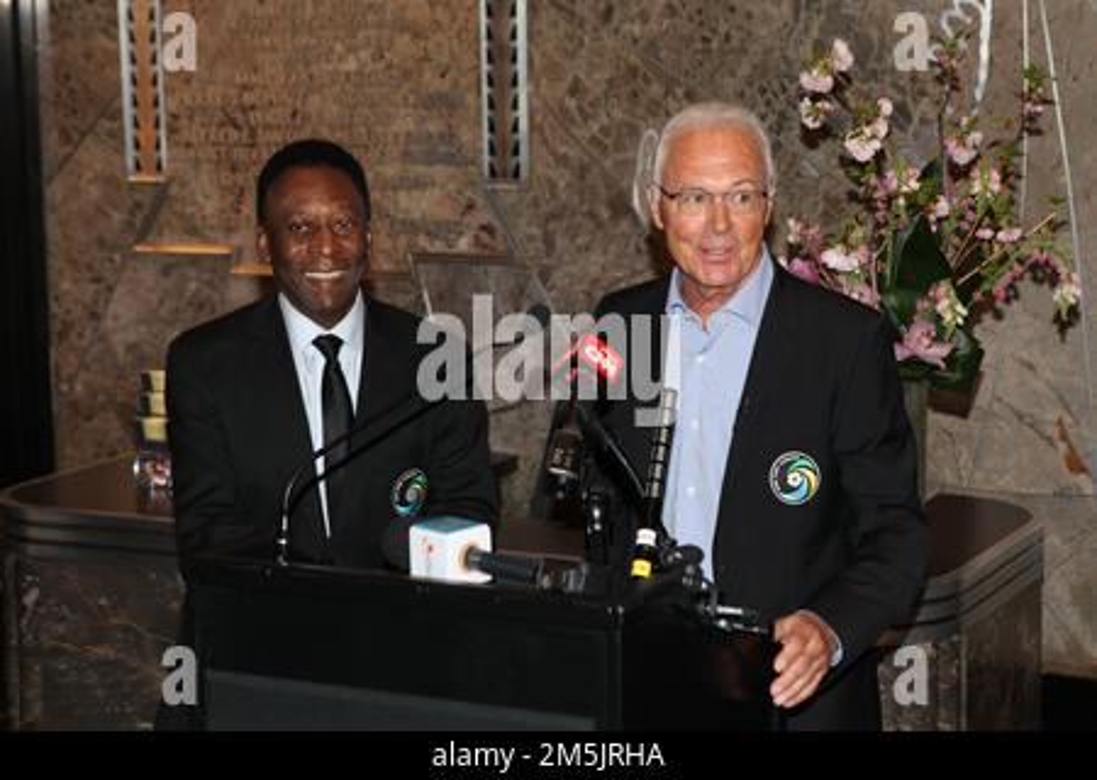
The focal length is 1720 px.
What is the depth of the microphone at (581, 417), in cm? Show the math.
Edge pixels: (601, 334), (631, 503)
Physical span across the view ≈ 18.9 cm
Apparent span = √((631 - 601)² + (503 - 334)²) = 172 px
Depth = focal length × physical span / apparent span = 1720 × 18.9 / 172 = 189.0 cm
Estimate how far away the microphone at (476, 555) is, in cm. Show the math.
Edge pixels: (385, 552), (544, 559)
Physical span across the view ≈ 15.8 cm
Apparent span = √((544 - 385)² + (559 - 552)²) = 159 px
Depth = focal length × physical span / apparent span = 1720 × 15.8 / 159 = 170.9 cm
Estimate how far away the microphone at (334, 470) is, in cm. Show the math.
Edge pixels: (443, 397), (279, 563)
Physical span across the view ≈ 27.5 cm
Apparent span = √((443 - 279)² + (563 - 397)²) = 233 px
Depth = focal length × physical span / apparent span = 1720 × 27.5 / 233 = 203.0 cm
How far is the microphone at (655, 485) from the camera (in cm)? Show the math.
Edge pixels: (675, 390), (641, 581)
Physical span across the view ≈ 20.4 cm
Apparent span = √((675 - 641)² + (581 - 390)²) = 194 px
Depth = focal length × physical span / apparent span = 1720 × 20.4 / 194 = 180.9 cm
